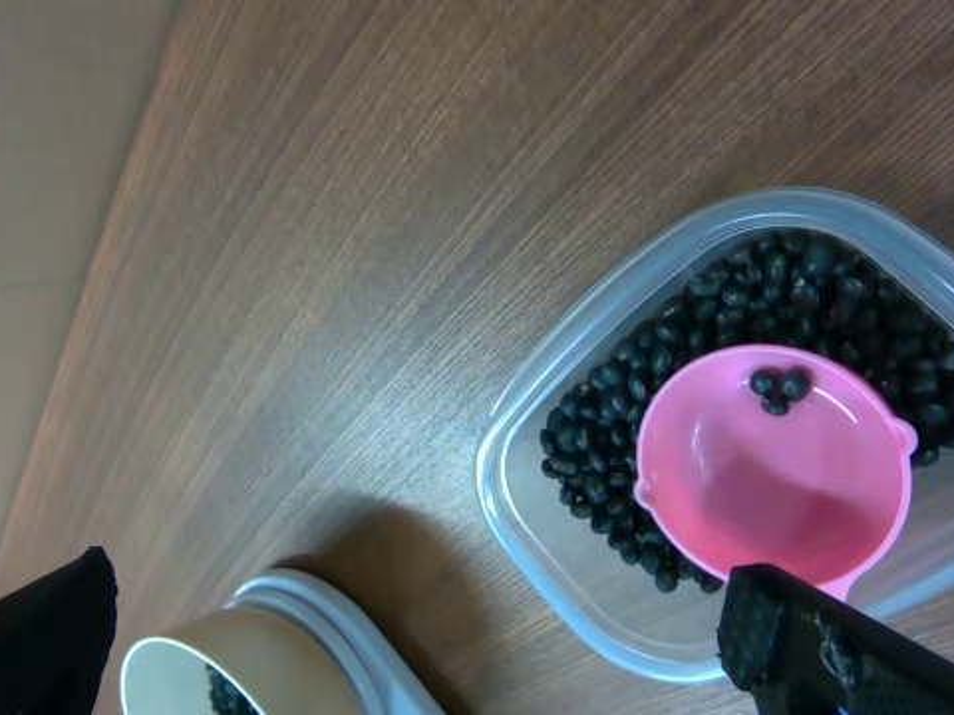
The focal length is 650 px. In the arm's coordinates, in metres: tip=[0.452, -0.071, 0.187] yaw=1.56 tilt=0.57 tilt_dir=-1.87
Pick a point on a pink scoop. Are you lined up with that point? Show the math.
Pink scoop: at (768, 489)
Where the gripper would land: (667, 351)
Gap right in the image ~ 0.037 m
Gap up in the image ~ -0.042 m
Image right, in the arm's axes = (cos(yaw), sin(yaw)) = (cos(1.56), sin(1.56)) = (0.011, 1.000)
Image up, in the arm's axes = (-sin(yaw), cos(yaw)) = (-1.000, 0.011)
Move = gap right * image right + gap up * image up = 0.037 * (0.011, 1.000) + (-0.042) * (-1.000, 0.011) = (0.042, 0.037) m
Goal = tip + move = (0.452, -0.071) + (0.042, 0.037) = (0.494, -0.034) m
Distance to move = sqrt(0.042**2 + 0.037**2) = 0.056 m
Lined up (within 0.02 m)? 0.056 >= 0.02, so no
